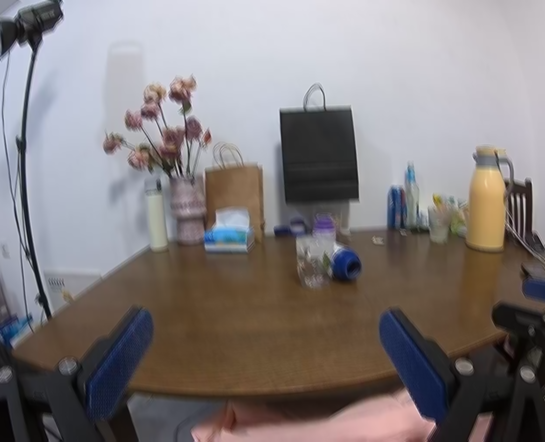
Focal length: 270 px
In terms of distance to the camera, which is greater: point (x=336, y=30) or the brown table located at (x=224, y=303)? Point (x=336, y=30).
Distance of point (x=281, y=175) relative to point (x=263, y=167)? 8.1 cm.
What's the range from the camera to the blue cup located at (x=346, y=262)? 49.3 cm.
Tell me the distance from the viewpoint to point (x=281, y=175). 99.2 cm.
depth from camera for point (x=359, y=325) 35.0 cm.
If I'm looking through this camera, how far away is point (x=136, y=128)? 78.7 cm.
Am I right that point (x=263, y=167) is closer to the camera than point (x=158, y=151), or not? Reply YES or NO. NO.
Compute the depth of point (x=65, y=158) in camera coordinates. 93.0 cm.
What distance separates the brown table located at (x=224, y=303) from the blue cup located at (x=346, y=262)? 23.7 cm.
